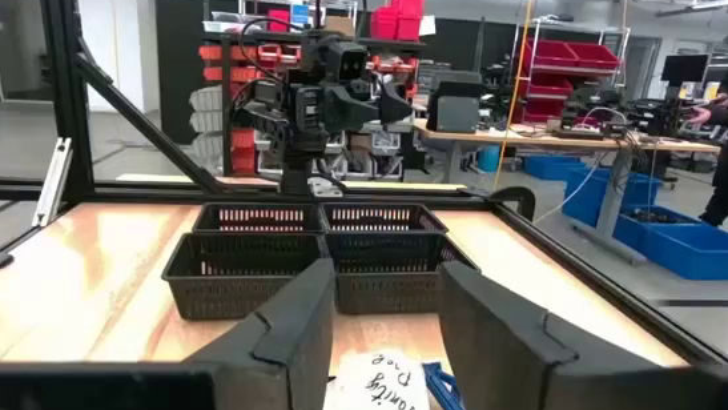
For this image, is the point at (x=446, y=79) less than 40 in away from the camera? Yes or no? no
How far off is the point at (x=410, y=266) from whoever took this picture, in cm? 54.5 cm
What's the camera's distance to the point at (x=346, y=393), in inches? 10.5 in
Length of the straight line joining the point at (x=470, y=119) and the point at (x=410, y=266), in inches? 78.0 in
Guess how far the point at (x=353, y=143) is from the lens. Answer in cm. 242.3 cm
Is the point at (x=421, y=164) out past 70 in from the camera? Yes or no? yes
